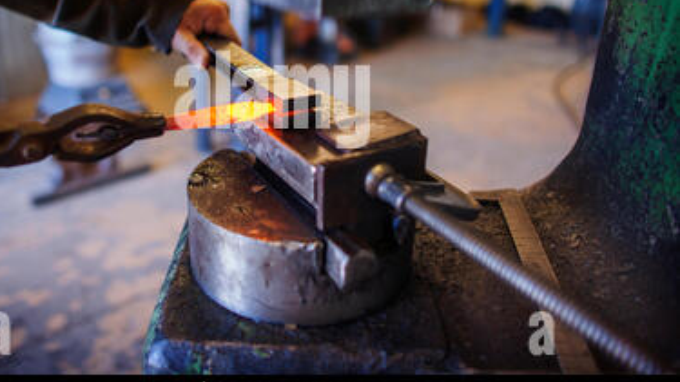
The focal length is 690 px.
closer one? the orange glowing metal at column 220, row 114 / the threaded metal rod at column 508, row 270 threaded metal rod
